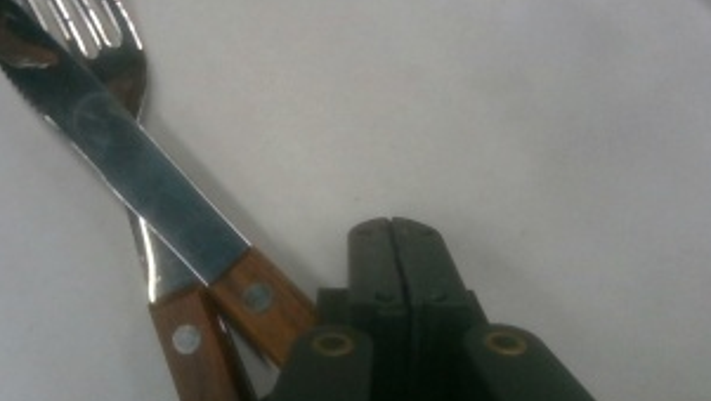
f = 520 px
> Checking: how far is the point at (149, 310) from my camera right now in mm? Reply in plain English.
It's 113 millimetres away.
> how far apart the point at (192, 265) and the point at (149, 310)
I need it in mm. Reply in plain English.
Close to 14 millimetres.
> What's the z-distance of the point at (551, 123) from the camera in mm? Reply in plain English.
I'd estimate 120 millimetres.
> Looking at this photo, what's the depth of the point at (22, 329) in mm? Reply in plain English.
I'd estimate 115 millimetres.
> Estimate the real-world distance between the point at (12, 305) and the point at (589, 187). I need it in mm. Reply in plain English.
My estimate is 135 millimetres.
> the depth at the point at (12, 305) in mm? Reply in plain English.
The camera is 117 millimetres from the point at (12, 305).
